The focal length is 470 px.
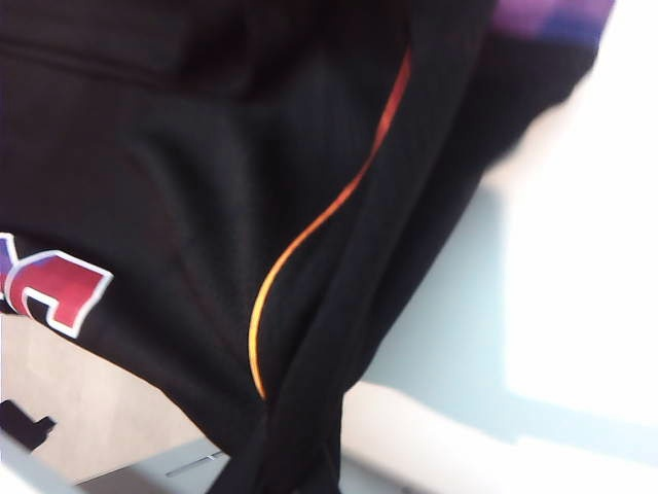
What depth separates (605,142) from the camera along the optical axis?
5.91 inches

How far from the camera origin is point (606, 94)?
149 mm

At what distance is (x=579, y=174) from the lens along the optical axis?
0.15 m

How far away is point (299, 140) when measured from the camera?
0.19 meters

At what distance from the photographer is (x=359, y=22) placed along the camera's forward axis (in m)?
0.18

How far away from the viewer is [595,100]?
0.15 metres

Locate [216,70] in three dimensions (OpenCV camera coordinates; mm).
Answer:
(-53, -78, 211)

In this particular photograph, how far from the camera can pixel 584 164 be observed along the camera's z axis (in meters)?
0.15

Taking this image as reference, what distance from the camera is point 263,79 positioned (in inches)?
7.83

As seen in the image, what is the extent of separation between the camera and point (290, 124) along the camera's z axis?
193 millimetres
